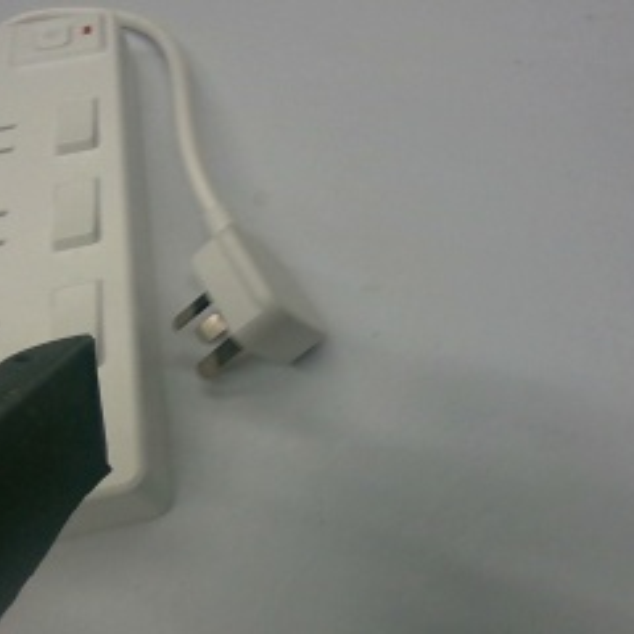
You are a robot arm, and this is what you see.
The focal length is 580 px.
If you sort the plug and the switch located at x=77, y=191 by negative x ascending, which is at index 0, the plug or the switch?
the plug
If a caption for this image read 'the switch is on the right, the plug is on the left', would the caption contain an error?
yes
